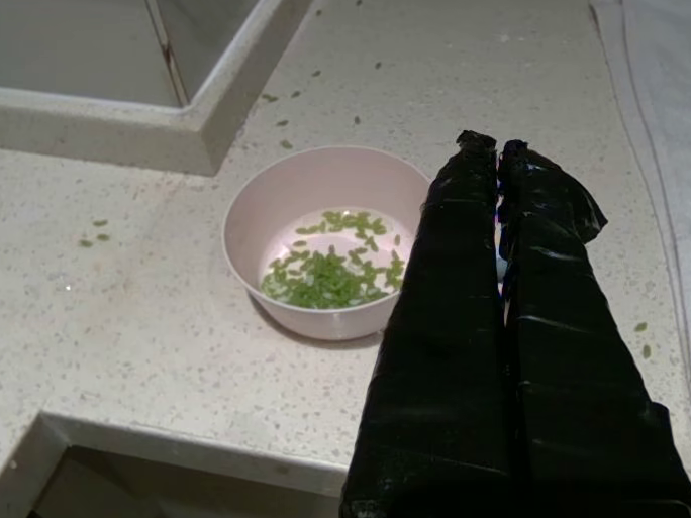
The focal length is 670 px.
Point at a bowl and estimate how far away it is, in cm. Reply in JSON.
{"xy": [330, 178], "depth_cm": 40.5}
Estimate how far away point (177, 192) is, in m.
0.43
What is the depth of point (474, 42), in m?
0.56
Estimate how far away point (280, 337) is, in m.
0.36
